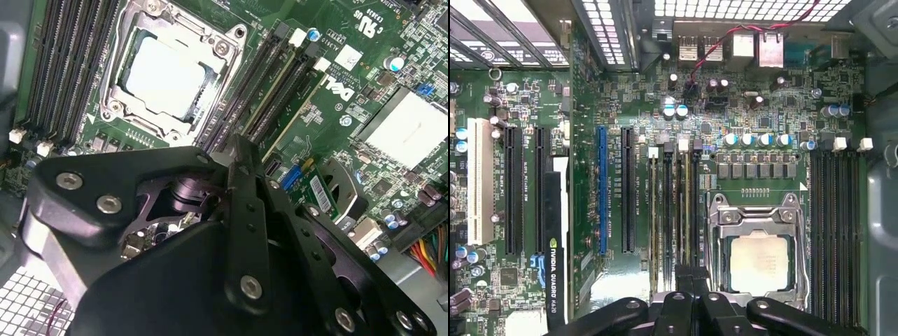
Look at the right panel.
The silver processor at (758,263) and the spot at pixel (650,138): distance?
Approximately 12.1 centimeters.
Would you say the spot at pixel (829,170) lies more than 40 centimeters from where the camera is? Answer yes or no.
No.
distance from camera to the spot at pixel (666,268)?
Approximately 20.3 centimeters.
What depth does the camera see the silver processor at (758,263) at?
Approximately 20.3 centimeters.
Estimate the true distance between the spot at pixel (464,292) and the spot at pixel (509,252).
Approximately 4.6 centimeters.
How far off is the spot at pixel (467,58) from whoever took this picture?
Approximately 18.2 centimeters.
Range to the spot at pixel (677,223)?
Approximately 20.5 centimeters.
